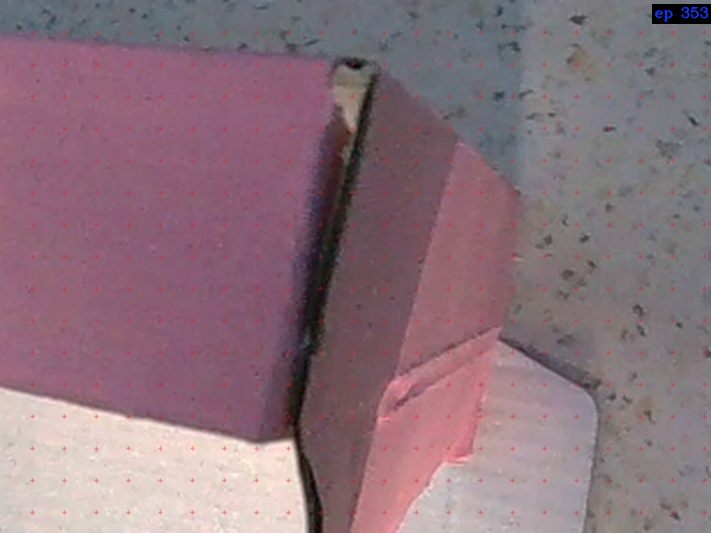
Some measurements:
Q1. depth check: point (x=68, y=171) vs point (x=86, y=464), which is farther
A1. point (x=86, y=464)

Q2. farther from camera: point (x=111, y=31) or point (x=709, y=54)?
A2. point (x=111, y=31)

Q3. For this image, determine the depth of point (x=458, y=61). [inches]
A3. 7.7 in

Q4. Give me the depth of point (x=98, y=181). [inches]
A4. 2.5 in

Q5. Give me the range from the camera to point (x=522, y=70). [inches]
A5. 7.5 in

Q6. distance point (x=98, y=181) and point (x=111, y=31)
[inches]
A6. 6.4 in

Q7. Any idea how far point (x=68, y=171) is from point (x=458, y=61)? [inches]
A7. 5.6 in

